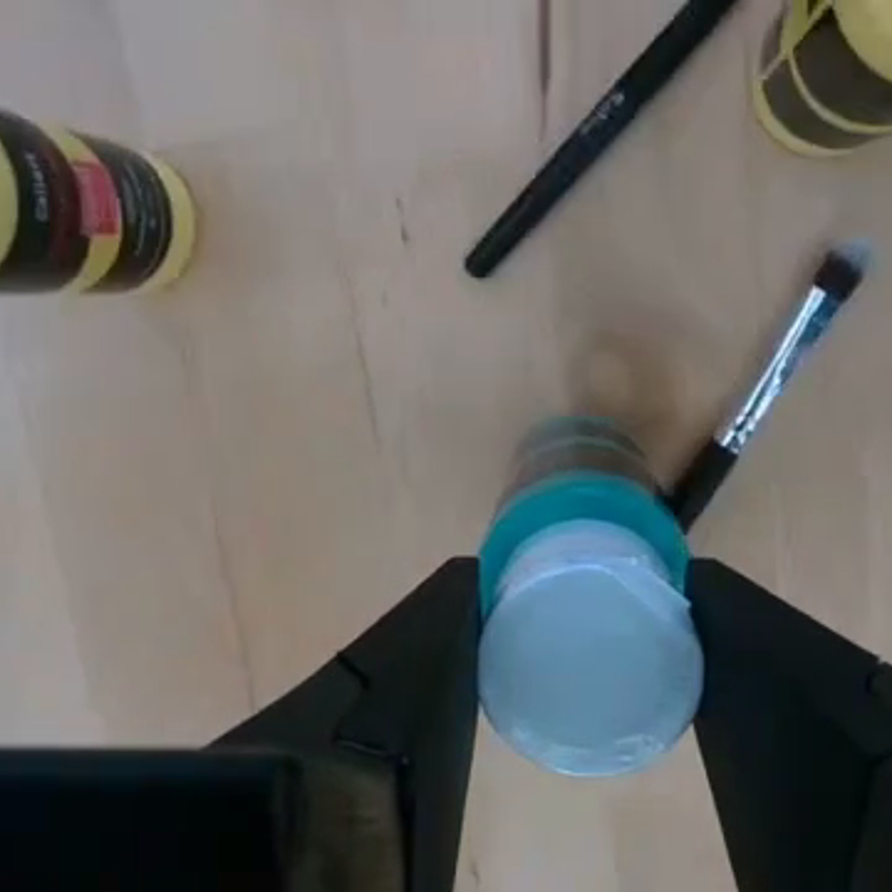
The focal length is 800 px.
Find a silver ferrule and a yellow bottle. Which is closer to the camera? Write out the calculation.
Silver ferrule: pixel (818, 308), depth ≈ 17.9 cm
Yellow bottle: pixel (868, 60), depth ≈ 11.6 cm
Comparison: 11.6 < 17.9
Answer: yellow bottle
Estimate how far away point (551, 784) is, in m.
0.214
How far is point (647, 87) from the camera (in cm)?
17.3
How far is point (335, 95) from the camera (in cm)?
18.4
